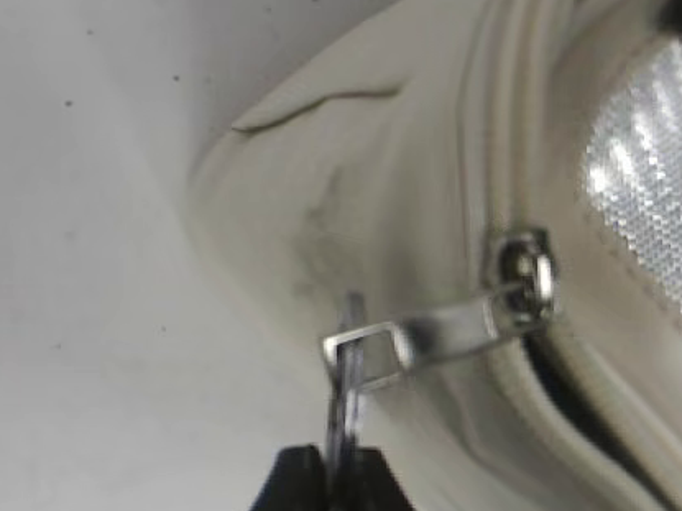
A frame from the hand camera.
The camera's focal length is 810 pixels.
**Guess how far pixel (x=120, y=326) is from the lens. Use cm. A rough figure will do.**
It's about 22 cm away.

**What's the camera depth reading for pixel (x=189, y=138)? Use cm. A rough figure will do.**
23 cm or so.

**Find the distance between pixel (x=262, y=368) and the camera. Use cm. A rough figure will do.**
23 cm.

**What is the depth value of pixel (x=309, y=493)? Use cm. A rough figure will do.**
Estimated at 10 cm.

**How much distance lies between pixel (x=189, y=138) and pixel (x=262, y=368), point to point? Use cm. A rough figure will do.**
The distance is about 7 cm.

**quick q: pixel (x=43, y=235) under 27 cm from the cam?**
yes

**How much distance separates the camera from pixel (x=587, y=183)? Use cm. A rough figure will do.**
Looks like 11 cm.

